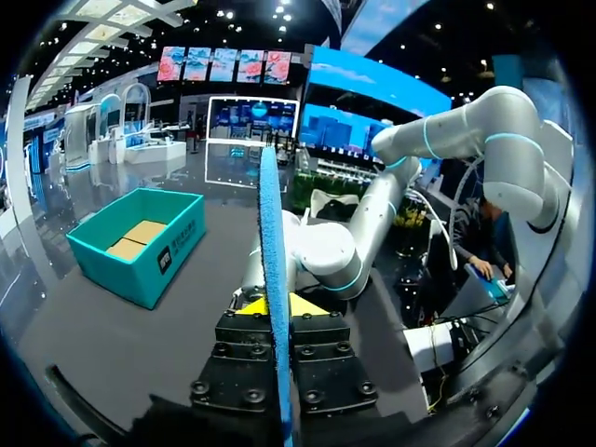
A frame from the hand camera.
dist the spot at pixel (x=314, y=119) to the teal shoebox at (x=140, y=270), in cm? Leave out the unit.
218.0
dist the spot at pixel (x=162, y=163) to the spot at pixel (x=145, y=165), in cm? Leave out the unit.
49.7
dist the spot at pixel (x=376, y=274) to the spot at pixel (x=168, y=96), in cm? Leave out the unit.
752.7
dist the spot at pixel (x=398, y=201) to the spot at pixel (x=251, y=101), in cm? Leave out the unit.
616.6
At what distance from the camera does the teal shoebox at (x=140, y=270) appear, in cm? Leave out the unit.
29.4
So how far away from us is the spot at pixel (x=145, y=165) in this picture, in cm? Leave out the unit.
381.5
